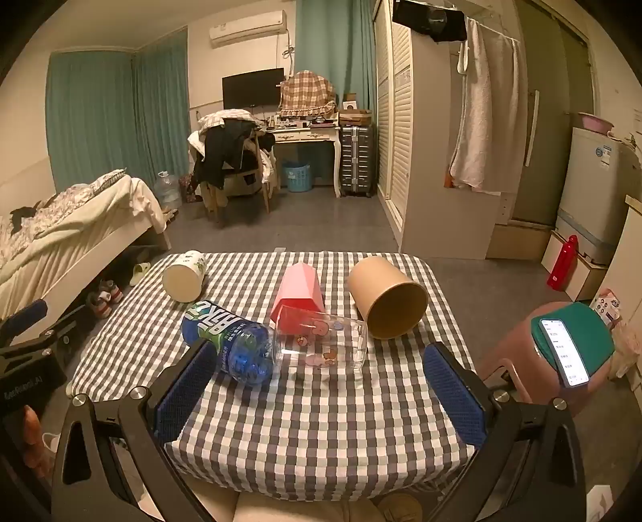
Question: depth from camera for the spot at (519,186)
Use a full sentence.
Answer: Along the camera's viewing axis, the spot at (519,186) is 4 feet out.

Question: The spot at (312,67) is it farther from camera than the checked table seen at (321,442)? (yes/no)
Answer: Yes

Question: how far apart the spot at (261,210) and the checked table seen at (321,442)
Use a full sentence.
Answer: The checked table seen at (321,442) lies at a distance from the spot at (261,210) of about 7 feet.

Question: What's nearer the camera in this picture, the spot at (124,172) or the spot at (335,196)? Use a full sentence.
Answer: Measured from the camera, the closer of the spot at (124,172) and the spot at (335,196) is the spot at (124,172).

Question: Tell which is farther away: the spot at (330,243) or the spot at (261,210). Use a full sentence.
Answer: Of the two, the spot at (330,243) and the spot at (261,210), the farther is the spot at (261,210).

